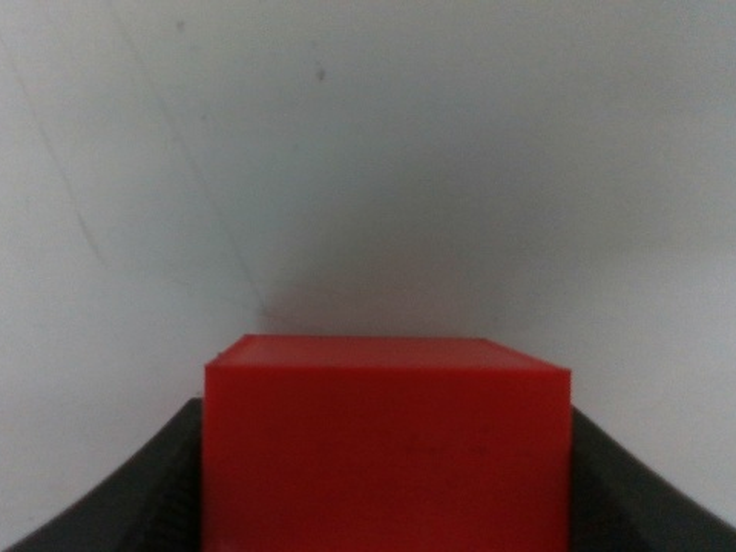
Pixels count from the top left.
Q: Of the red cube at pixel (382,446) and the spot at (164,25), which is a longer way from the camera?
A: The spot at (164,25).
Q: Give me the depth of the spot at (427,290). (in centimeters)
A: Approximately 15.1 cm.
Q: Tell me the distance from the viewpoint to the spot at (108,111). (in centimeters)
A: Approximately 14.1 cm.
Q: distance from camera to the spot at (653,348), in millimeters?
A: Approximately 156 mm.
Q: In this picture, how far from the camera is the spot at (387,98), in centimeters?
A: Approximately 14.7 cm.
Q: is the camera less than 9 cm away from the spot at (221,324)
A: No.
